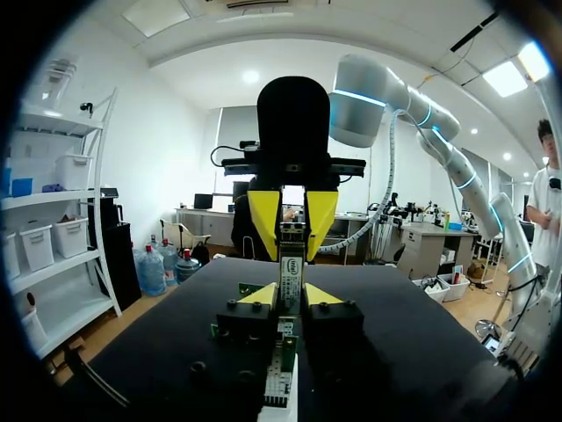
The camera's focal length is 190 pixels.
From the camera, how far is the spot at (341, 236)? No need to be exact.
2.64 m.
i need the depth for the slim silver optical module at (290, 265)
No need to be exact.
0.10 m.
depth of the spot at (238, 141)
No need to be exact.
2.96 m.
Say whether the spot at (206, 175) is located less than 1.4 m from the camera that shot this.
No.
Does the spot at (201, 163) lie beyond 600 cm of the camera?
No.
